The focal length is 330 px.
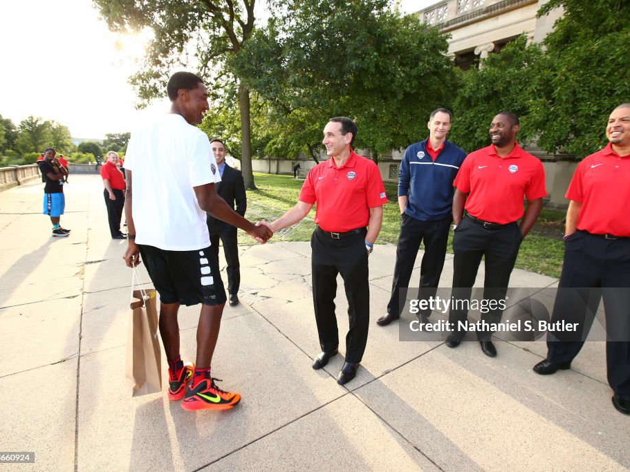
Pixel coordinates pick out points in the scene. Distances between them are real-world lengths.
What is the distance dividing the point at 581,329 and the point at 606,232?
3.15ft

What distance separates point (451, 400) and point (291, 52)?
11479 millimetres

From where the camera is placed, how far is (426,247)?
3.48m

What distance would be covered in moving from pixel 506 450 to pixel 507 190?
198 cm

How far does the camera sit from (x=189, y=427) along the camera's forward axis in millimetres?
2205

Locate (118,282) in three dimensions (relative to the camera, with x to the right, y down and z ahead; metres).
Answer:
(-2.85, 0.69, 4.93)

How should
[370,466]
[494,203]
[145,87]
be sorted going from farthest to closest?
[145,87], [494,203], [370,466]

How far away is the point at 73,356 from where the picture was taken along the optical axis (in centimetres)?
305

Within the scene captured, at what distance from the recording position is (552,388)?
99.0 inches

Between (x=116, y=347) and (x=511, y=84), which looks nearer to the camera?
(x=116, y=347)

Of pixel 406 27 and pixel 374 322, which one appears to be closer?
pixel 374 322

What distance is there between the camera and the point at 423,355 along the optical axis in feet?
9.83

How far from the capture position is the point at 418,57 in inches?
456

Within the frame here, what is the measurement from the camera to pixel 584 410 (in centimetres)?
227

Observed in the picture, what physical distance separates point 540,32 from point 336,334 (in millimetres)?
16964

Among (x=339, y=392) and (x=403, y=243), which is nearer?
(x=339, y=392)

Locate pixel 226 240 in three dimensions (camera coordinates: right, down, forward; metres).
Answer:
(-1.05, 0.05, 3.97)

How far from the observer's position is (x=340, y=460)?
1.93 m

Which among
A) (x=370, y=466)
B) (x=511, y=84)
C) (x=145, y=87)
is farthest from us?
(x=145, y=87)

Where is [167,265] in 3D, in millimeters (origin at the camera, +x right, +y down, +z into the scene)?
(-963, 195, 2206)

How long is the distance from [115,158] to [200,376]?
23.7 ft

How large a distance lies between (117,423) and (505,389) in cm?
281

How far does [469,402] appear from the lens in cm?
237
